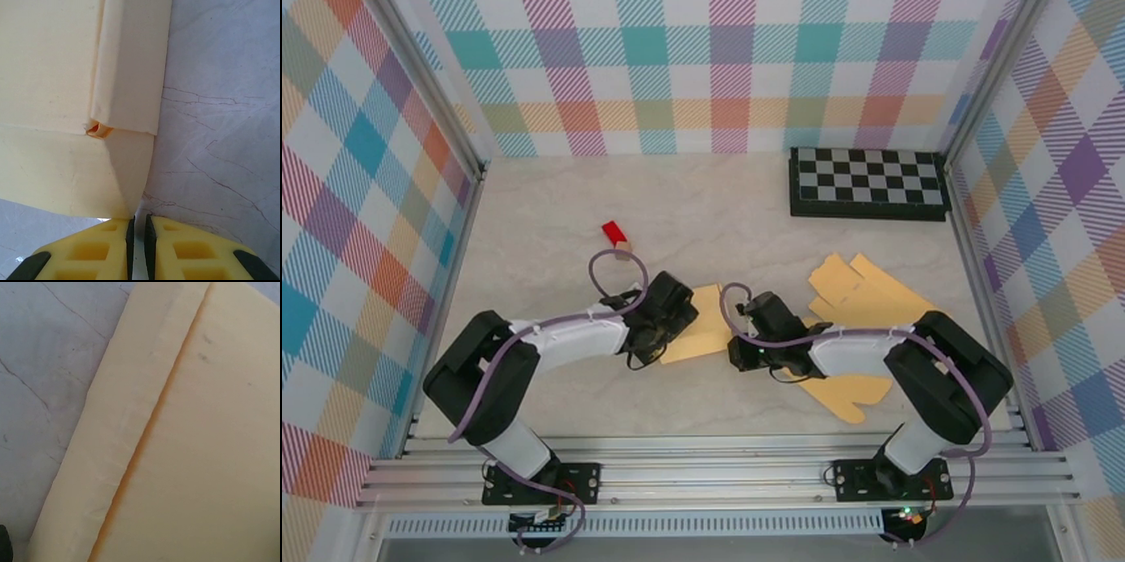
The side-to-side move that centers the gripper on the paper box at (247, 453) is 0.9 inches to the right.
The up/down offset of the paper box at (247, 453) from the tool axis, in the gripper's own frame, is 1.2 inches up.
